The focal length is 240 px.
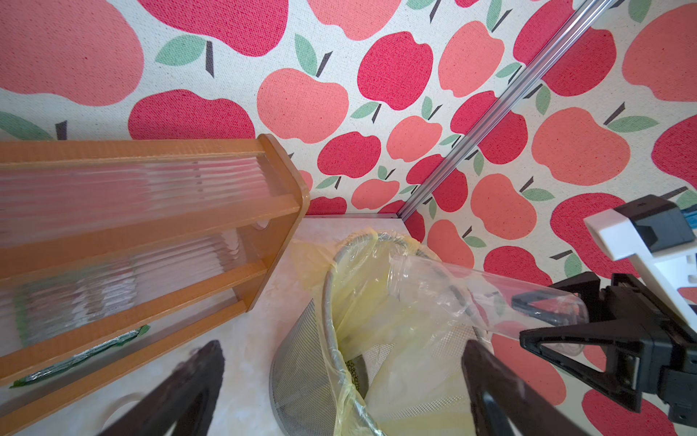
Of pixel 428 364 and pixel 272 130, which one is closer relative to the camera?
pixel 428 364

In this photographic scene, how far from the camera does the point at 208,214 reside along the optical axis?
0.208 m

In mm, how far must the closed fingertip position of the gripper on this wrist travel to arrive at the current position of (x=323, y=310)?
145

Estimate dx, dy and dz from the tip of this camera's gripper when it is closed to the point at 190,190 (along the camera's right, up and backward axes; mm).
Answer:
(-135, 70, -119)

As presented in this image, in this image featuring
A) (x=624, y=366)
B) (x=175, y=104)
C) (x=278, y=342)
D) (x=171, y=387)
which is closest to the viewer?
(x=171, y=387)

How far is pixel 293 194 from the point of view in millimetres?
271

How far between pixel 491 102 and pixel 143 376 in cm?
93.5

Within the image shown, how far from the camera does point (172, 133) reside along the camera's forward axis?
393 mm

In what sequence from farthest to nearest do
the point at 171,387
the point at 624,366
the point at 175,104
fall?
1. the point at 175,104
2. the point at 624,366
3. the point at 171,387

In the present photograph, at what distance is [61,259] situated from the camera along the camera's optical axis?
0.145 m

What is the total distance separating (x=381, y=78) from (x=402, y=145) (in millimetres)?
214

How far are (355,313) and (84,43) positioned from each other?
18.71 inches

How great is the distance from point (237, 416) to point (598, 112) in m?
0.898

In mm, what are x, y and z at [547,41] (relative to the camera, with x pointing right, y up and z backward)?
(499, 394, -596)

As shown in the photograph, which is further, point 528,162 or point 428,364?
point 528,162

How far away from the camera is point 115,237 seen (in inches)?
6.50

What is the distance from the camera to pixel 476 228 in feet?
2.477

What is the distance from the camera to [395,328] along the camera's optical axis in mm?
388

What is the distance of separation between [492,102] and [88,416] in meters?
0.988

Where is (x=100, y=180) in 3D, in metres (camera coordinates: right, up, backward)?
(-0.183, 0.023, -0.182)

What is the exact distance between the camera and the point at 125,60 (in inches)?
12.06

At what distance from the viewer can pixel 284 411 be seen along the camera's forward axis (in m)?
0.352

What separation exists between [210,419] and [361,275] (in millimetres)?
270

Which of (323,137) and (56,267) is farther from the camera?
(323,137)

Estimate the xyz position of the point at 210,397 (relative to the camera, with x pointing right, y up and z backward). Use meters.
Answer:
(-0.047, -0.060, -0.085)

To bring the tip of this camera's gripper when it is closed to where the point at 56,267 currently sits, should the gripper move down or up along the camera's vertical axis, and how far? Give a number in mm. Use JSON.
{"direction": "up", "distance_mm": 21}

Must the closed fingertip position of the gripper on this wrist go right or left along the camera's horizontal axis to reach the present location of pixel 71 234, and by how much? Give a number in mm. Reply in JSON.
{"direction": "left", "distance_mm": 173}
